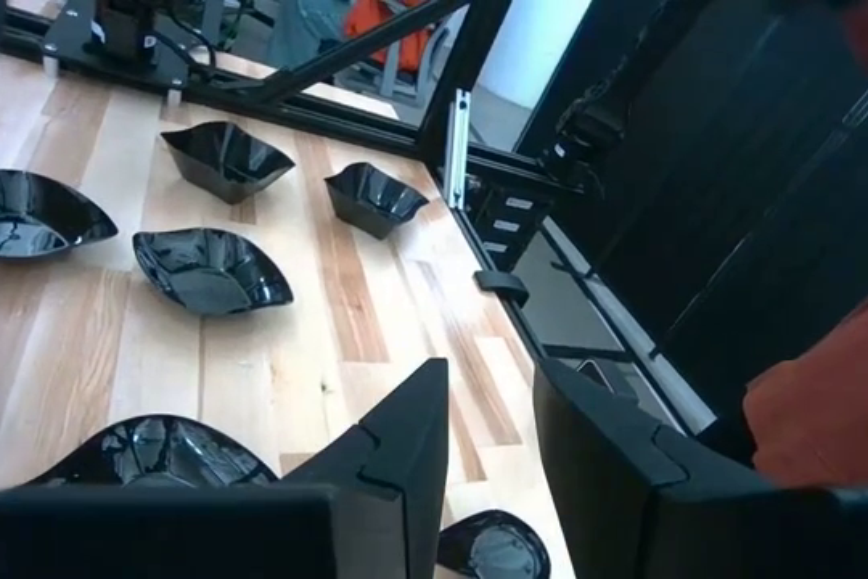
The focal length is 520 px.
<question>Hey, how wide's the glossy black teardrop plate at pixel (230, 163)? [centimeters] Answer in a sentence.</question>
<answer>The real width of the glossy black teardrop plate at pixel (230, 163) is roughly 9.2 cm.</answer>
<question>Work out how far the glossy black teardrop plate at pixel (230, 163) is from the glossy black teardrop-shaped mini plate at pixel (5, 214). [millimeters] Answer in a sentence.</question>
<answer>The vector from the glossy black teardrop plate at pixel (230, 163) to the glossy black teardrop-shaped mini plate at pixel (5, 214) has a length of 192 mm.</answer>
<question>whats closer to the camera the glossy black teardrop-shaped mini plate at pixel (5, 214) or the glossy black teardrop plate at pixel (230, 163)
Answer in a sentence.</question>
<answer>Of the glossy black teardrop-shaped mini plate at pixel (5, 214) and the glossy black teardrop plate at pixel (230, 163), the camera is closer to the glossy black teardrop-shaped mini plate.</answer>
